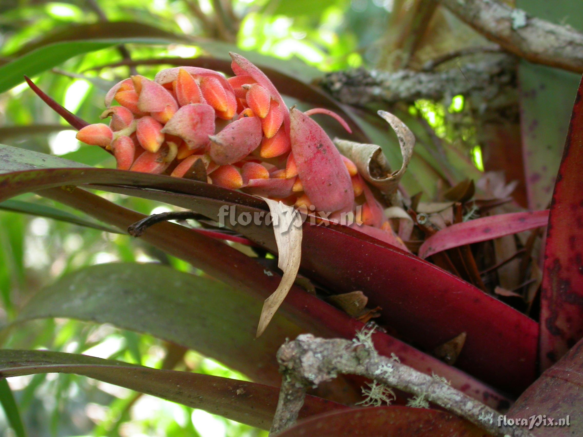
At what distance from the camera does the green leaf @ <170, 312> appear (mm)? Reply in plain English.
From the lens, the green leaf @ <170, 312> is about 366 mm away.

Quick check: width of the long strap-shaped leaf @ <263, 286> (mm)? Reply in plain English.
The estimated width of the long strap-shaped leaf @ <263, 286> is 45 mm.

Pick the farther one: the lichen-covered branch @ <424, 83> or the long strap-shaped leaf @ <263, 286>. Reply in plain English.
Between the lichen-covered branch @ <424, 83> and the long strap-shaped leaf @ <263, 286>, the more distant from the lens is the lichen-covered branch.

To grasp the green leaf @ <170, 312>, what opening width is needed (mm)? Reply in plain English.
A gripper closing on the green leaf @ <170, 312> needs an opening of about 38 mm.

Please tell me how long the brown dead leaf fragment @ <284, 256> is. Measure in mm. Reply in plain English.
Measured along its longest side, the brown dead leaf fragment @ <284, 256> is about 53 mm.

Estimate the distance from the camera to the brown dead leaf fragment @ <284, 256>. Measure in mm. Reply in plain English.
The range from the camera to the brown dead leaf fragment @ <284, 256> is 259 mm.

